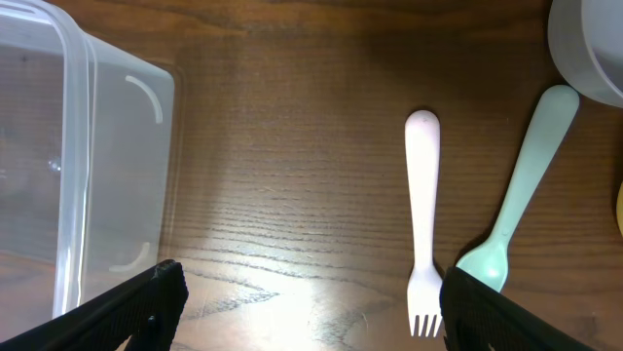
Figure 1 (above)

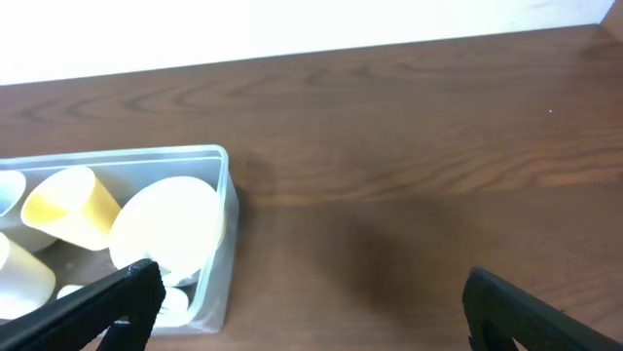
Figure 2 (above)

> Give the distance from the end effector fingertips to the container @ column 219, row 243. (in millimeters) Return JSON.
{"estimate_mm": 236}
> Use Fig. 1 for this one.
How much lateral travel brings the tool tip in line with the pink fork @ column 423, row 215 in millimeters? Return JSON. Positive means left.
{"left_mm": -76}
